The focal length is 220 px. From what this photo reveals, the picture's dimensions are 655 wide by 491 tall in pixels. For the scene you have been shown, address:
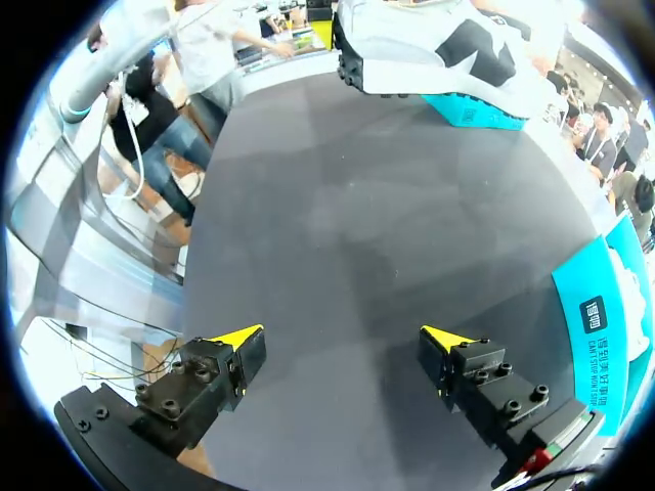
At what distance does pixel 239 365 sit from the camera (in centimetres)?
7.6

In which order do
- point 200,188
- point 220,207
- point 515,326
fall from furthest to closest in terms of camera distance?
1. point 200,188
2. point 220,207
3. point 515,326

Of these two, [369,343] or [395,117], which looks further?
[395,117]

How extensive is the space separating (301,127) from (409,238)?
1.299ft

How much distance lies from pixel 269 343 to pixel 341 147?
0.387 metres

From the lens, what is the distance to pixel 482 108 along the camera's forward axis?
1.215 feet

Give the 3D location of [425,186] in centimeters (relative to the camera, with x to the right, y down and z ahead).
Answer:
(14.6, -11.5, 34.8)

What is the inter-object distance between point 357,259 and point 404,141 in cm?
29.3

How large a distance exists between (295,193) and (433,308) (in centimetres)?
29.3

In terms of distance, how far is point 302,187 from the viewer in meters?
0.374

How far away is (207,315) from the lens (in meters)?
0.285

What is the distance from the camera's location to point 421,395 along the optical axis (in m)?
0.211

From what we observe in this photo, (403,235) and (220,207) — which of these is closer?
(403,235)

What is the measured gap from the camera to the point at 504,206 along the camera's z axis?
31.5 cm

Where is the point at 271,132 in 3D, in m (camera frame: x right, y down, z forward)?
(-0.185, -0.313, 0.482)

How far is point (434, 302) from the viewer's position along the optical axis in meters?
0.263

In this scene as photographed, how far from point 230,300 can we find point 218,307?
0.087ft

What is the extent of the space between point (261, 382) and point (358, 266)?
21.2 centimetres

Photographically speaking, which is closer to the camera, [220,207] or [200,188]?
[220,207]

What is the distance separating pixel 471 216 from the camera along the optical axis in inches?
12.31

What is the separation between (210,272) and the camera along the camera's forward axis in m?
0.318

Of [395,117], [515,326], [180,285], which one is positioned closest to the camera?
[515,326]

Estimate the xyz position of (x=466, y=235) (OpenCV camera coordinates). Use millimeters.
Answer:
(195, -25, 299)
